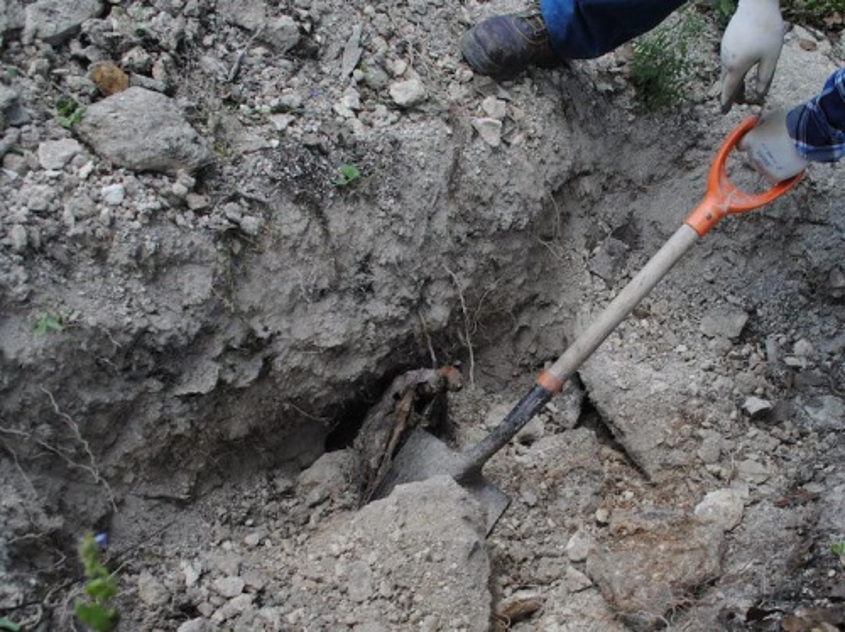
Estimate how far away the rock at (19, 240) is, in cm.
210.0
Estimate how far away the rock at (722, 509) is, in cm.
246.5
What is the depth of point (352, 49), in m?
2.695
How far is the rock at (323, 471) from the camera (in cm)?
256.8
